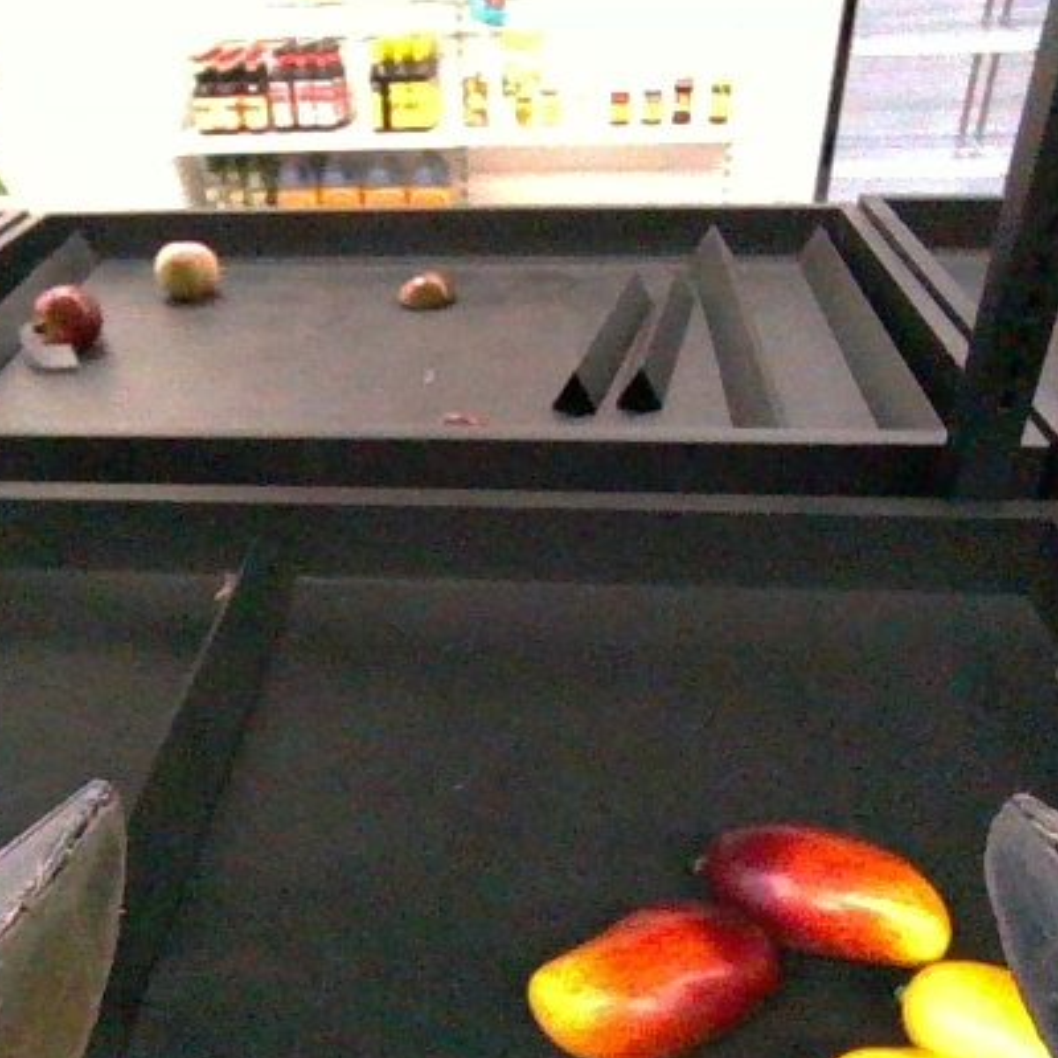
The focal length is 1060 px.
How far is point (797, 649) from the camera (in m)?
0.777
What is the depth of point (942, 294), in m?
1.131
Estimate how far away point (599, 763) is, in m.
0.678
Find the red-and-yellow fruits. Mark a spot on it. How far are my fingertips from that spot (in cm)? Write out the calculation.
Where the fingertips would meet: at (551, 828), depth ≈ 10.0 cm
Red-and-yellow fruits: at (744, 940), depth ≈ 50.9 cm
Ahead = object depth − fingertip depth = 50.9 − 10.0 = 40.9 cm
Right of the fingertips ≈ 12.6 cm
Down from the fingertips ≈ 14.6 cm
Total distance = √(ahead² + right² + down²) = √(40.9² + 12.6² + 14.6²) = 45.2 cm
